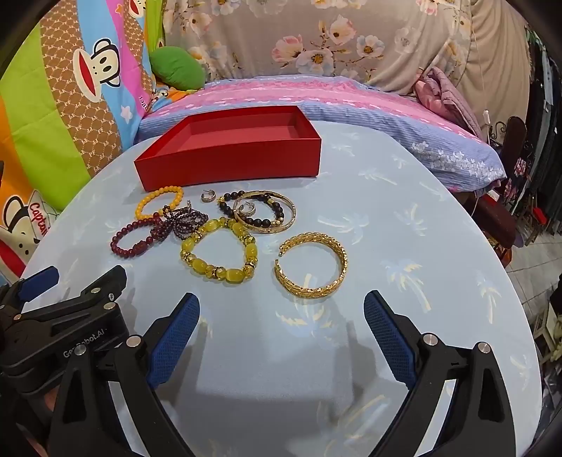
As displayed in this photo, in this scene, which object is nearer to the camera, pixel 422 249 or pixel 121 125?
pixel 422 249

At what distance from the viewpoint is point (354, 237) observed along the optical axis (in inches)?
7.48

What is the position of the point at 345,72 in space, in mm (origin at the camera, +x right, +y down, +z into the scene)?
(370, -960, 966)

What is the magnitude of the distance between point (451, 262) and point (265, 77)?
1252mm

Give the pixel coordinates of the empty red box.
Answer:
(228, 158)

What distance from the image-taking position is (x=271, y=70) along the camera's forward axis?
988mm

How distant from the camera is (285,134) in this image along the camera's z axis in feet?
1.258

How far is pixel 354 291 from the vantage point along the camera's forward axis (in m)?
0.151

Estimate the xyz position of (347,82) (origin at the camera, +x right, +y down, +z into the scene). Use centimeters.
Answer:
(33.8, -79.7, 88.0)

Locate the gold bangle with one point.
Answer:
(265,212)

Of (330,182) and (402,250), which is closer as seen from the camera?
(402,250)

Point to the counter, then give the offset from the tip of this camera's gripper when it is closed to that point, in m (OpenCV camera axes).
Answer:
(386, 229), offset (0.101, -0.044, 0.068)

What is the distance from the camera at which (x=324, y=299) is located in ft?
0.485

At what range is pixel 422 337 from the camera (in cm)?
6.7

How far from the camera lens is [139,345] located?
0.205 ft

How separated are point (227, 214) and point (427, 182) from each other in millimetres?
282

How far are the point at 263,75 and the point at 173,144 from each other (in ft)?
3.428

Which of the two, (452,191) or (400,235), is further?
(452,191)

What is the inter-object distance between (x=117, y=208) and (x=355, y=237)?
0.974 ft

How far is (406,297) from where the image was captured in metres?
0.143
